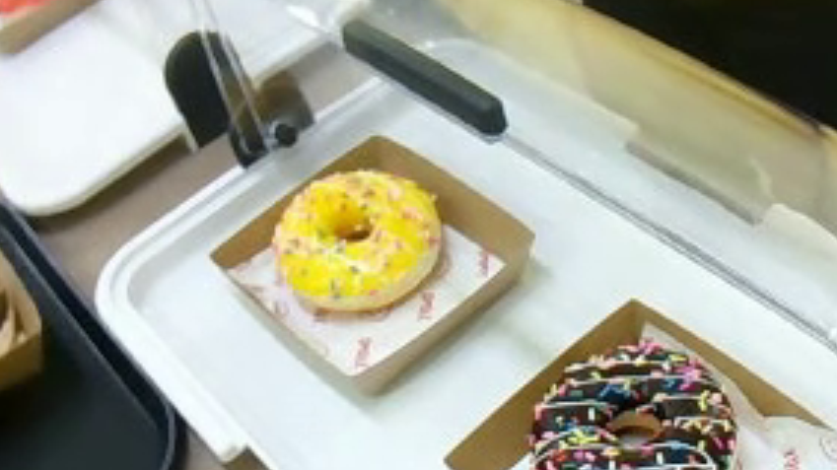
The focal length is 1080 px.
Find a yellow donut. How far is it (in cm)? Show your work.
Pixel: (362, 237)
Opposite edges: (273, 242), (439, 242)
Apparent size = 439 - 273 = 166 px
Real size: about 9.0 cm
Depth = focal length * real size / apparent size = 1080 * 9.0 / 166 = 58.6 cm
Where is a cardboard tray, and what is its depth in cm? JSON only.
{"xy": [468, 208], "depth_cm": 59.6}
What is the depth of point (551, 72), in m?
0.425
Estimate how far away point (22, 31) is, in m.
0.835
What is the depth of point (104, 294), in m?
0.615
